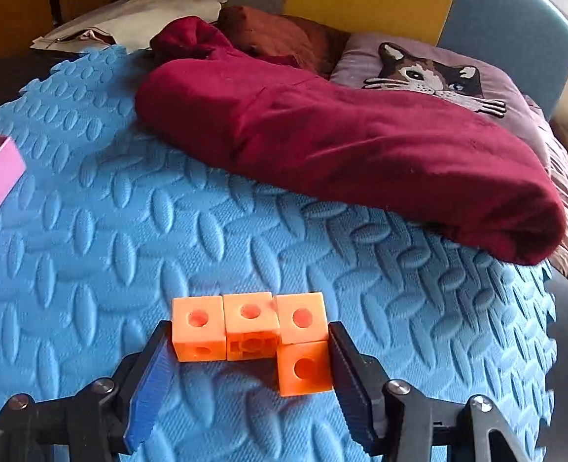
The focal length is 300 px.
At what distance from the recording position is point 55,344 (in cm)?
10.3

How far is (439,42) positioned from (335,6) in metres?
0.26

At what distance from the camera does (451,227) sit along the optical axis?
6.96 inches

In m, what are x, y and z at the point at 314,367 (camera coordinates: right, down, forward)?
(0.013, 0.052, 0.108)

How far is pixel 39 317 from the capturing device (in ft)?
0.35

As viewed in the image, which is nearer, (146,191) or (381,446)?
(381,446)

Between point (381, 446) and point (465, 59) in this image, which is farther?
point (465, 59)

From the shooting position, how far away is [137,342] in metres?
0.12

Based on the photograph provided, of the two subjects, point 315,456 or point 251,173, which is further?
point 251,173

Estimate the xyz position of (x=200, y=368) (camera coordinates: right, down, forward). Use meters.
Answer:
(-0.034, 0.059, 0.116)

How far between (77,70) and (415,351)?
388 millimetres

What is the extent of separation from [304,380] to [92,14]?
0.84 m

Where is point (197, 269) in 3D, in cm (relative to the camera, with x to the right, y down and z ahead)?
(-4.2, 1.9, 14.3)

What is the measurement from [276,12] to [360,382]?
81.8 cm

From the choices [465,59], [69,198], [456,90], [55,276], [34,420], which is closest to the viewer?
[34,420]

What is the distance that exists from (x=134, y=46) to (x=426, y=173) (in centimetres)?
47.1

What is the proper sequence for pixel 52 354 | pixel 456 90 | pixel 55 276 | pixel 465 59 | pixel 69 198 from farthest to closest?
pixel 465 59 > pixel 456 90 > pixel 69 198 > pixel 55 276 > pixel 52 354

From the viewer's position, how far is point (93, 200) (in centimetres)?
15.2

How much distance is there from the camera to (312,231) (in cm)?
17.0

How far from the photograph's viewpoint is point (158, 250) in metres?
0.14

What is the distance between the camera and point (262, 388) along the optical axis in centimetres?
11.8

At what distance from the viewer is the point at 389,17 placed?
0.55 m
